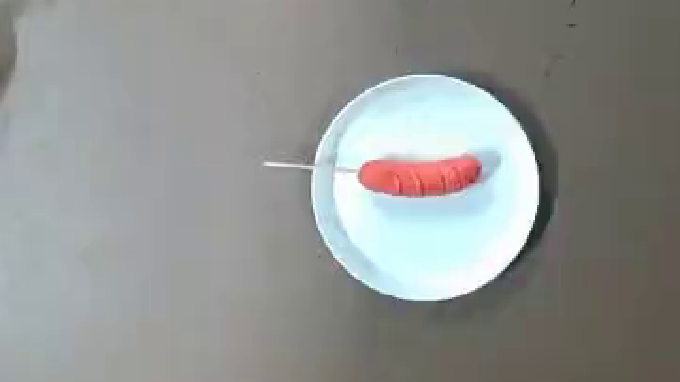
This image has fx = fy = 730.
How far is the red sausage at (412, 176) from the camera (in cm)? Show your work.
Real size: about 9.4 cm
Opposite edges: (360, 180), (479, 173)
Size in the image = sqrt((479 - 360)^2 + (180 - 173)^2) = 119 px
Distance from the camera = focal length * real size / size in the image = 730 * 9.4 / 119 = 57.7 cm
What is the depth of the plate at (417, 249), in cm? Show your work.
Real size: about 18.4 cm
Opposite edges: (424, 76), (424, 300)
Size in the image = 300 - 76 = 224 px
Distance from the camera = focal length * real size / size in the image = 730 * 18.4 / 224 = 60.0 cm
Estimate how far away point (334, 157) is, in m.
0.60
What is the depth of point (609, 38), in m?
0.59
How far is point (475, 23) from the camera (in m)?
0.59
